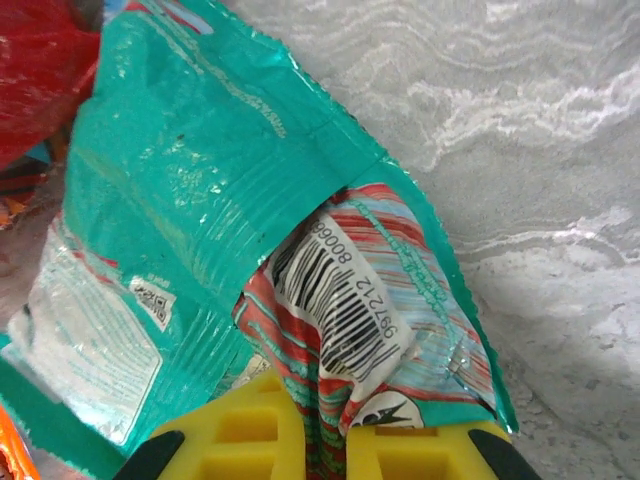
Which of these is closer to the viewer: pixel column 171, row 354 or the teal packet at pixel column 200, row 220?
the teal packet at pixel column 200, row 220
Depth reading at pixel column 352, row 144 (cm)?
around 7.9 centimetres
Distance between the teal packet at pixel column 200, row 220 and pixel column 367, row 330 please
Report lengths in cm.
around 3.5 centimetres
Could you tell me how far apart pixel column 177, row 62 and pixel column 222, row 79 really are (cm)?
around 1.0 centimetres
3 centimetres: is pixel column 367, row 330 farther than that from the camera? Write 1 for yes and 0 for no.
1
Report the point-to-point distance between pixel column 100, row 328 and pixel column 171, row 354. Report lengths in cm.
around 2.3 centimetres
